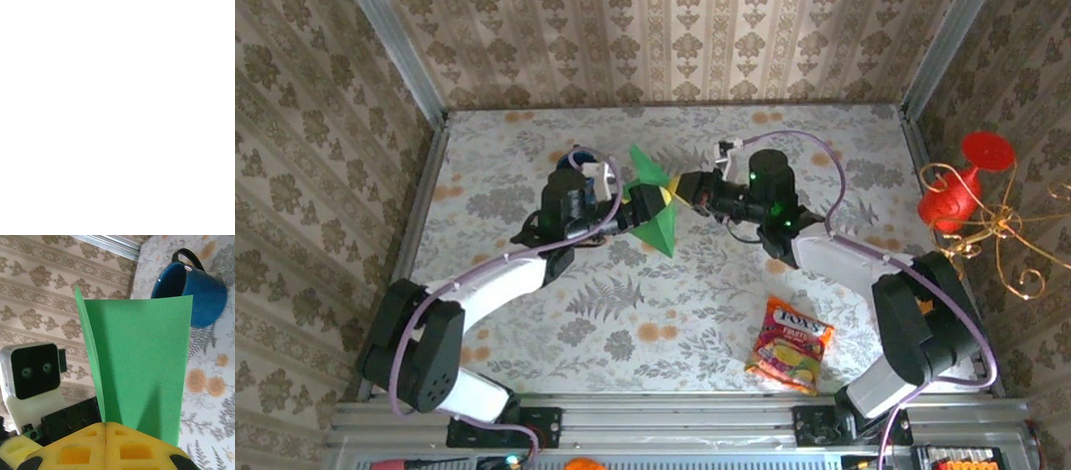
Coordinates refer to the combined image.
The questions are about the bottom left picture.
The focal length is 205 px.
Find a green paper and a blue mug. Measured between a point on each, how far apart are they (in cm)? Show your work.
Green paper: pixel (143, 365), depth ≈ 12.3 cm
Blue mug: pixel (190, 287), depth ≈ 27.6 cm
Gap in the image plane ≈ 13.6 cm
Depth gap = 27.6 - 12.3 = 15.3 cm
Distance = √(gap in the image plane² + depth gap²) = √(13.6² + 15.3²) = 20.5 cm
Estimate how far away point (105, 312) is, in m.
0.126
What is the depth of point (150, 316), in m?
0.126
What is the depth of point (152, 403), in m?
0.124
